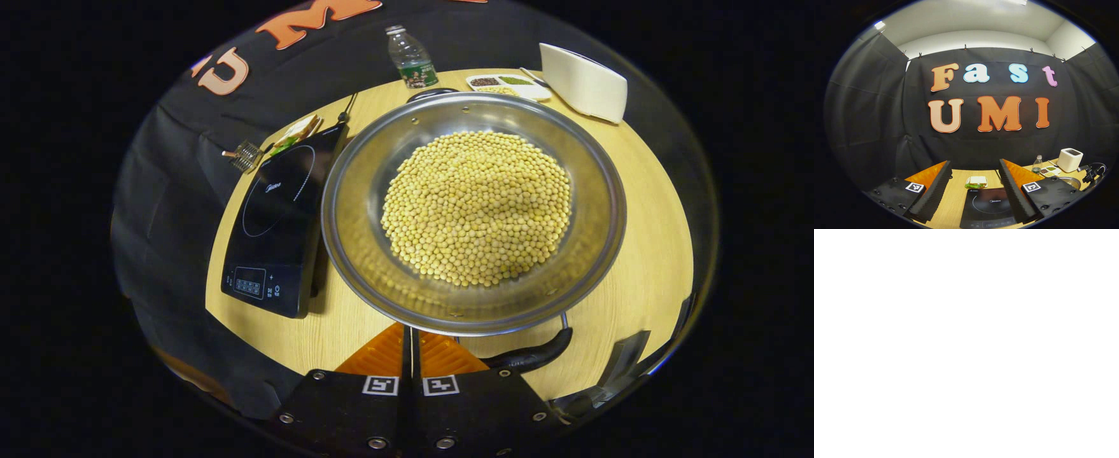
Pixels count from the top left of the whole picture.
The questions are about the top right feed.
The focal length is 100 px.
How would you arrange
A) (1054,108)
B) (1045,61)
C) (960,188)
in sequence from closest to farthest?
(960,188) < (1054,108) < (1045,61)

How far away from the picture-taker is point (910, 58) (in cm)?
135.6

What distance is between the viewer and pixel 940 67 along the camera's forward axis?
41.70 inches

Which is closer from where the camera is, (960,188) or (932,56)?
(960,188)

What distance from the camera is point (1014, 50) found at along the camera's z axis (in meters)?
0.976

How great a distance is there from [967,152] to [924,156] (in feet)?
1.475

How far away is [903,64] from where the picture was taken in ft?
3.436

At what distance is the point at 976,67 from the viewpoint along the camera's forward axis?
984 millimetres

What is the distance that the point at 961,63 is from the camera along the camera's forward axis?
3.381 feet

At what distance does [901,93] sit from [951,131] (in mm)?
762

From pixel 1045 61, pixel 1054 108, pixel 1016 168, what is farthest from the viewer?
pixel 1045 61

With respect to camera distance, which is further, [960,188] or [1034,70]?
[1034,70]

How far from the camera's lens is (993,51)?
1013mm

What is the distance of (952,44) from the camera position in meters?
1.542

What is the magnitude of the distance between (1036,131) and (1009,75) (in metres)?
0.677

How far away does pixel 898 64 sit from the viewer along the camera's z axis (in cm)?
95.0

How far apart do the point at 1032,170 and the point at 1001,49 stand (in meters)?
1.481

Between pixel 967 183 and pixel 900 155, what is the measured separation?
2.067ft

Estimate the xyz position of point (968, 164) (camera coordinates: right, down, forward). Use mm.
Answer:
(9, 538, 858)

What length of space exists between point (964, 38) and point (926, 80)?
1455mm

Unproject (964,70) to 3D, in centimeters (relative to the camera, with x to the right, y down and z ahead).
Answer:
(-2.5, -53.1, 99.1)

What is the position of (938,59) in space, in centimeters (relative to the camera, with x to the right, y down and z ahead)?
(-37.8, -80.6, 110.9)

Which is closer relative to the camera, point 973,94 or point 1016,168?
point 1016,168
